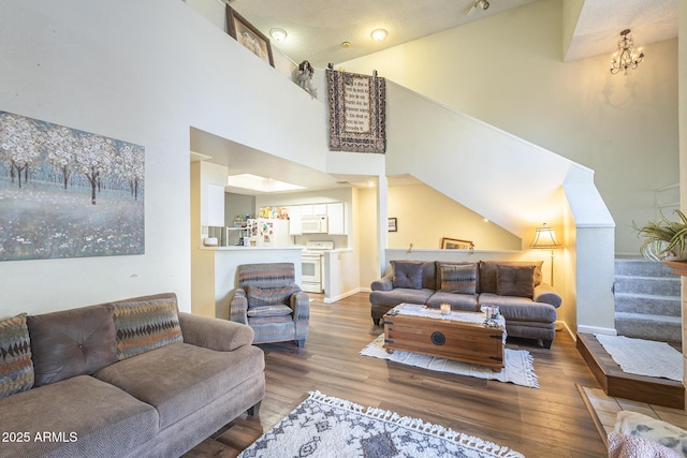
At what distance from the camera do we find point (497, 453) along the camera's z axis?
1656 mm

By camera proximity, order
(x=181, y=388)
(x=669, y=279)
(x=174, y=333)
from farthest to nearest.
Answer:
(x=669, y=279) > (x=174, y=333) > (x=181, y=388)

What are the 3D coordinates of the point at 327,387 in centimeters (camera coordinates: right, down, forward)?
(-13, 133, 240)

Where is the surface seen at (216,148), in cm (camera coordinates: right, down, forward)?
(-153, -97, 347)

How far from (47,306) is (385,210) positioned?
441cm

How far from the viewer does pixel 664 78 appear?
4.20m

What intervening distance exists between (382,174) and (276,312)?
10.0 feet

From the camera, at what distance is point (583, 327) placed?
10.9 ft

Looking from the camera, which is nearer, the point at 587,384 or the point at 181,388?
the point at 181,388

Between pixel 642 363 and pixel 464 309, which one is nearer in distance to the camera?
pixel 642 363

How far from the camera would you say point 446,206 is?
6.05 meters

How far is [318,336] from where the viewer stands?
3646 millimetres

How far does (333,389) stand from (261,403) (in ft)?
1.87

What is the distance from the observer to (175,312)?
7.50 feet

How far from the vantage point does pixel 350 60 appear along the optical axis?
666 centimetres

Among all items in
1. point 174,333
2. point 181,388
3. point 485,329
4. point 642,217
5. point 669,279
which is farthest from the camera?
point 642,217

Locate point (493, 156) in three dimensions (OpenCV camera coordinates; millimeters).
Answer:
(2208, -1076, 4246)

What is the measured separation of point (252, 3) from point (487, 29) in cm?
417

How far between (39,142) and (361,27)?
5368 mm

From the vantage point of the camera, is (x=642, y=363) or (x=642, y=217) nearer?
(x=642, y=363)

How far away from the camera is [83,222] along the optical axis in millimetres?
2039

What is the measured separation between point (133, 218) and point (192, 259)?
1.50m

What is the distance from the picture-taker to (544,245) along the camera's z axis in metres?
3.88
